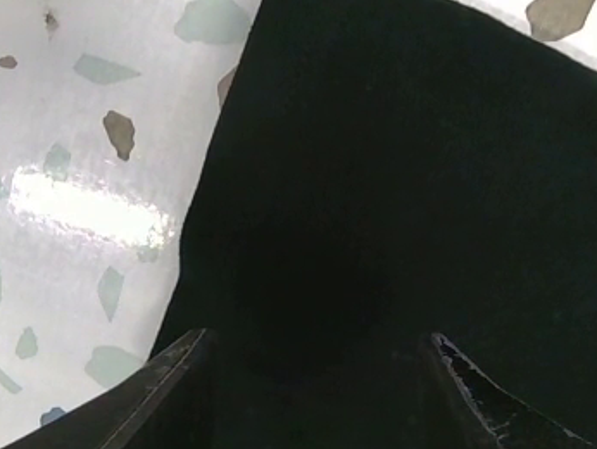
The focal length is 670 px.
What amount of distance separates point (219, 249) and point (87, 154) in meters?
0.04

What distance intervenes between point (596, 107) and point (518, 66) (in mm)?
24

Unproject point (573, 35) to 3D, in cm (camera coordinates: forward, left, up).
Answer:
(16.8, -7.1, 4.9)

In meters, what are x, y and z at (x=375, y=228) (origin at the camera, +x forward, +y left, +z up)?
(0.181, -0.021, -0.001)

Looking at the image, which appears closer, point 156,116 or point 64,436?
point 64,436

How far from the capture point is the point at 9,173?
178 mm

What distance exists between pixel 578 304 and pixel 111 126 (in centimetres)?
13.6

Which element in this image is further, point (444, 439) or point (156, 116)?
point (156, 116)

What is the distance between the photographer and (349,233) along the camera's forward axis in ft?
0.59

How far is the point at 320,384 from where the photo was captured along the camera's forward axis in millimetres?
194

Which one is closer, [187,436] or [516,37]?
[187,436]

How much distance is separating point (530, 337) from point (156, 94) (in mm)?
123

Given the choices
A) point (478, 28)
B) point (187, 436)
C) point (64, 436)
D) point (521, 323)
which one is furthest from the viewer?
point (521, 323)

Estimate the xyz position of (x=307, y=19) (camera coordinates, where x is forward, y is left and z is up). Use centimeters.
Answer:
(16.6, -0.3, 5.0)

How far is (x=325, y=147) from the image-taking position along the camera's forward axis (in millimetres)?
175

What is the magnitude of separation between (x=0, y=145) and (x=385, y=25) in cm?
10.1

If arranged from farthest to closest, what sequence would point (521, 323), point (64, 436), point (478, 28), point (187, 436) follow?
point (521, 323)
point (478, 28)
point (187, 436)
point (64, 436)

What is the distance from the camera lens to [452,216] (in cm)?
17.9

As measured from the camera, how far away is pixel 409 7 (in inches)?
6.50

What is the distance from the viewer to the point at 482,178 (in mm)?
176

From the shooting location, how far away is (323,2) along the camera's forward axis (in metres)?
0.17

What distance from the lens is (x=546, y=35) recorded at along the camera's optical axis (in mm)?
168
